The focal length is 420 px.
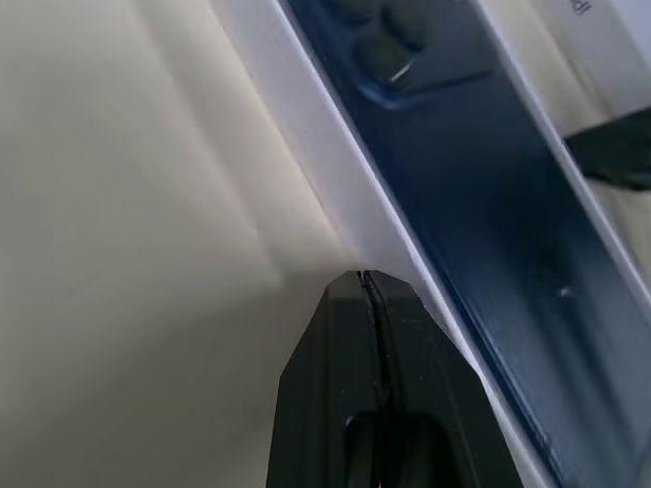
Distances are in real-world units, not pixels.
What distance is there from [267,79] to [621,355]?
0.408 feet

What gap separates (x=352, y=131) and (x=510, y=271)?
0.053m

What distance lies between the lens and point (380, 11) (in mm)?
110

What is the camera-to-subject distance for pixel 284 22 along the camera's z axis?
0.094m

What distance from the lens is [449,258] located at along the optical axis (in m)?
0.095

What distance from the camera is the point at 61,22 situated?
0.296 feet

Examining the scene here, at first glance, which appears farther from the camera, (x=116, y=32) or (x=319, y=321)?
(x=116, y=32)

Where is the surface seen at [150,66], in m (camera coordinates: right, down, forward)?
(-0.041, -0.042, 0.098)

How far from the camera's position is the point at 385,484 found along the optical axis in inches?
2.48

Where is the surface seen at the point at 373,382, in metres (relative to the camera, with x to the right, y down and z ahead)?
(0.007, 0.021, 0.061)

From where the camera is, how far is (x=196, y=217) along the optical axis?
0.092 m

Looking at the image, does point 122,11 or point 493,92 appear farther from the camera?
point 493,92

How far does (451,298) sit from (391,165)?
3.3 centimetres

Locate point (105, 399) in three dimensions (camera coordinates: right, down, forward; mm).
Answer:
(-40, 28, 74)

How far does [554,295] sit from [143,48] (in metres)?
0.121

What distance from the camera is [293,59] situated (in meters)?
0.095

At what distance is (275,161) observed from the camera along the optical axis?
0.345ft

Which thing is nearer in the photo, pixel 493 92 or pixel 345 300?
pixel 345 300

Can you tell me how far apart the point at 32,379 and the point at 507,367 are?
0.309 feet

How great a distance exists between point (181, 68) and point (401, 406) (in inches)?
3.62

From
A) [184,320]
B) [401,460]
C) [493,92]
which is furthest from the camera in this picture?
[493,92]

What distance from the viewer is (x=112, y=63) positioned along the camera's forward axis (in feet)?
0.305

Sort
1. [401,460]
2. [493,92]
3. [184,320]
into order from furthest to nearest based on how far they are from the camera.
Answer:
[493,92]
[184,320]
[401,460]
